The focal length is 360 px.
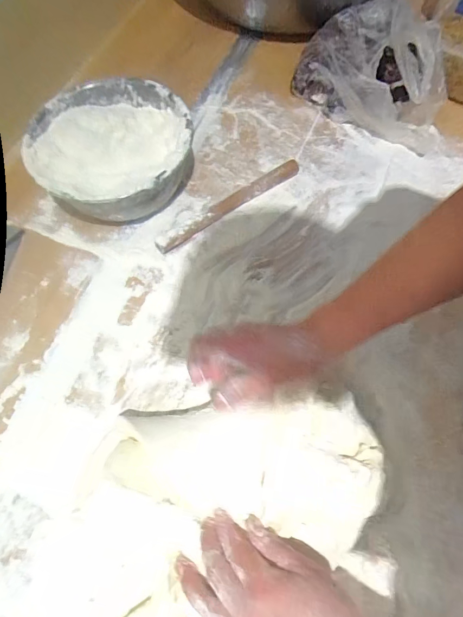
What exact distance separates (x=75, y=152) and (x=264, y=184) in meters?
0.258

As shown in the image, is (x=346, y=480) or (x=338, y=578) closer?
(x=346, y=480)

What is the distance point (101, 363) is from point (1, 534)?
0.197 metres

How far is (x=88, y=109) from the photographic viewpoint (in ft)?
1.629

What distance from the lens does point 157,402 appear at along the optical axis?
0.431m

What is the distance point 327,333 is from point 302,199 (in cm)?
28.9

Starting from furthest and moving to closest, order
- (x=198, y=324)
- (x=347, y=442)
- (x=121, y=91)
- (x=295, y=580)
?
(x=121, y=91)
(x=198, y=324)
(x=347, y=442)
(x=295, y=580)

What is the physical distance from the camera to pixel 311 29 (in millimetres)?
645

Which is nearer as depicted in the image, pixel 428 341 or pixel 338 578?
pixel 338 578

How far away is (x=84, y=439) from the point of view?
0.416 metres

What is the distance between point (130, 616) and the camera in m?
0.331

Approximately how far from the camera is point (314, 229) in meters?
0.531

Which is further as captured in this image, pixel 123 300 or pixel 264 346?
pixel 123 300

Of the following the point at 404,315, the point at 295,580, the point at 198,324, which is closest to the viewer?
the point at 295,580

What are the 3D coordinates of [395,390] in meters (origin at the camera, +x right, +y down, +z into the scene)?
(0.203, 0.102, 0.451)

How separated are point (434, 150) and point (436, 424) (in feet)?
1.437

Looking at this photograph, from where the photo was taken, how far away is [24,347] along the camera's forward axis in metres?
0.449

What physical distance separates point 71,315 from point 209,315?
17.7 cm

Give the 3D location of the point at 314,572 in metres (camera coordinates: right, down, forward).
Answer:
(0.064, 0.203, 0.280)

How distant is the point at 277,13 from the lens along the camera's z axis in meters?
0.600

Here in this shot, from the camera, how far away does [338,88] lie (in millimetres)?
581

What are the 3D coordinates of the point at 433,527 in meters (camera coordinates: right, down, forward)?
(0.215, 0.232, 0.387)

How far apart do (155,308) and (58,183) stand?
19.2cm
